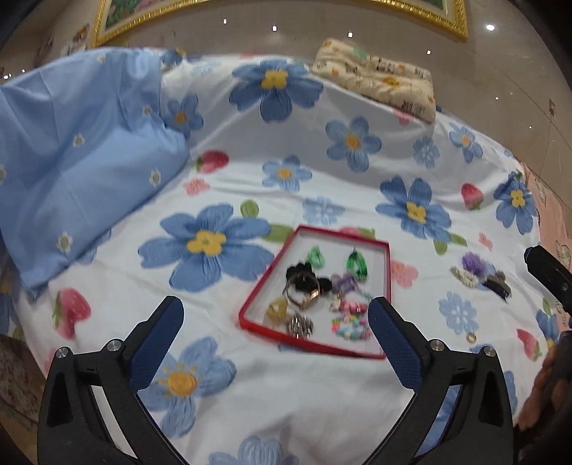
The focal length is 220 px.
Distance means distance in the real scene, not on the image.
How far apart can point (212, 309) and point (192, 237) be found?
0.200 m

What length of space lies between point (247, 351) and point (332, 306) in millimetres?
164

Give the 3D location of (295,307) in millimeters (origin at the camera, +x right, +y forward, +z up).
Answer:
(31, 336, -114)

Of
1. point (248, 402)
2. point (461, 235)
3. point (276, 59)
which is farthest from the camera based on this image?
point (276, 59)

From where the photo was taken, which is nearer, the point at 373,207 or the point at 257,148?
the point at 373,207

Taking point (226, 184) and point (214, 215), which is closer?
point (214, 215)

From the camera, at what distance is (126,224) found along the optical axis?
1.486 feet

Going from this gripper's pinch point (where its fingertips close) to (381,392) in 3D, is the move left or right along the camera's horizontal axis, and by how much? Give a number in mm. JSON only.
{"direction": "right", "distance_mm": 124}

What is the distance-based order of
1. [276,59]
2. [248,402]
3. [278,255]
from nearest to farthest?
[248,402], [278,255], [276,59]

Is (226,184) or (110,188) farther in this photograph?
(226,184)

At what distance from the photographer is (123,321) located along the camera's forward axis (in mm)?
258

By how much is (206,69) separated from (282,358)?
0.826 meters

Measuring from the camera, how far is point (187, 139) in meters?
0.668

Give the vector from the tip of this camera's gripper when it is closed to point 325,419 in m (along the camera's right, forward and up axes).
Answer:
(0.050, 0.028, -0.148)

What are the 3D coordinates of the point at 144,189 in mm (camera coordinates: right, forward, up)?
(-355, 517, 126)

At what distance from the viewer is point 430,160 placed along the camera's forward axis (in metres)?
0.579

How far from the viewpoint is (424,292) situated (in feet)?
1.156

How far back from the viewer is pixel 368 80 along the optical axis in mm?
538

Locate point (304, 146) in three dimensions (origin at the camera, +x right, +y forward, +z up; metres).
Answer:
(0.084, 0.617, 0.265)

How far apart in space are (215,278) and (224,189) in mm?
315

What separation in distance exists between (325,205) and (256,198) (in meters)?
0.189

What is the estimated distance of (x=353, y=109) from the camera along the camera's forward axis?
0.553m

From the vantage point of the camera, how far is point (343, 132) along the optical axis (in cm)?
58.0

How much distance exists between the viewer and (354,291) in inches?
14.27

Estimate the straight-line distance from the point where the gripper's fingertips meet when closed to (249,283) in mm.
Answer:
247

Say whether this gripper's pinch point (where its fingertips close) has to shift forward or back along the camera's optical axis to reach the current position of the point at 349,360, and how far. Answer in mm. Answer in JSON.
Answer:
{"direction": "forward", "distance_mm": 92}

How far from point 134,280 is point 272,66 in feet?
2.239
